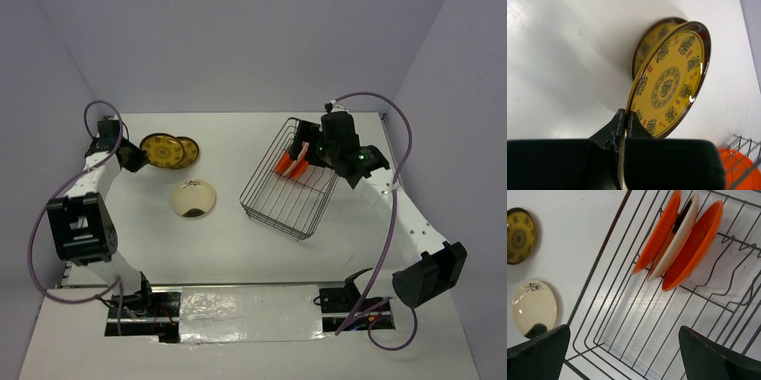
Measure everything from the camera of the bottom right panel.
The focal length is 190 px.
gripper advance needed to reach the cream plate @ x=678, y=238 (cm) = 14.0
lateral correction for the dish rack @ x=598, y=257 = left
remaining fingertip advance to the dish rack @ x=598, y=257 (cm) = 27.8
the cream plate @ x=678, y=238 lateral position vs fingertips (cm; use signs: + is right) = 6.6
